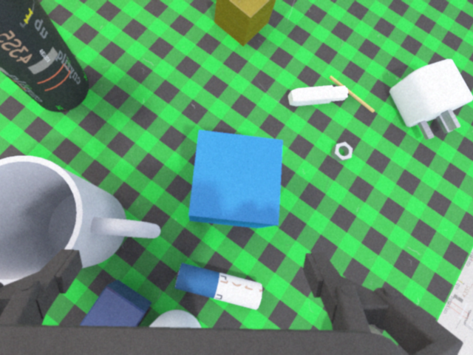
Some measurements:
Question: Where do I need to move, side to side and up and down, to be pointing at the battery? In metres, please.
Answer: Right: 0.014 m; down: 0.088 m.

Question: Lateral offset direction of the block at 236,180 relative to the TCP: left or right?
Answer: Right.

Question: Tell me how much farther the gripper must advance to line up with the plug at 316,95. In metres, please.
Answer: 0.188 m.

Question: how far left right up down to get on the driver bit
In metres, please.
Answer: Right: 0.152 m; up: 0.046 m.

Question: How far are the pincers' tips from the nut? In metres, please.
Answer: 0.218 m.

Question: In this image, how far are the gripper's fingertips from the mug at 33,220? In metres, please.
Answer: 0.163 m.

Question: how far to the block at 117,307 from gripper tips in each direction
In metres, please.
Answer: Left: 0.061 m; down: 0.086 m; forward: 0.052 m.

